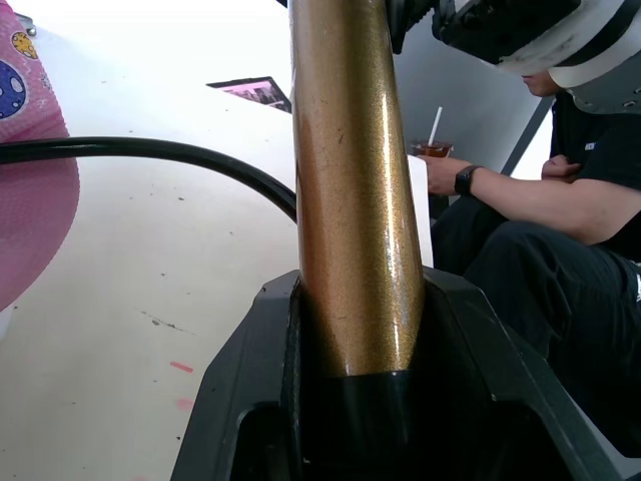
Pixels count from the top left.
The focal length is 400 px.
(1) Tell which is farther away: the spot at pixel (x=367, y=93) or the spot at pixel (x=146, y=309).
Solution: The spot at pixel (x=146, y=309).
(2) What distance is there between the spot at pixel (x=395, y=315) and the spot at pixel (x=395, y=142), in cm?
Solution: 3.5 centimetres.
(3) What's the distance between the spot at pixel (x=367, y=93) and the spot at pixel (x=146, y=309), in cm?
Solution: 18.3 centimetres.
(4) From the camera, how far is the spot at pixel (x=395, y=142), in cm?
Solution: 7.9 centimetres.
(5) If you measured straight from the spot at pixel (x=174, y=210) to the spot at pixel (x=162, y=272) with a ruler, what would you get, in cm?
Solution: 7.1 centimetres.
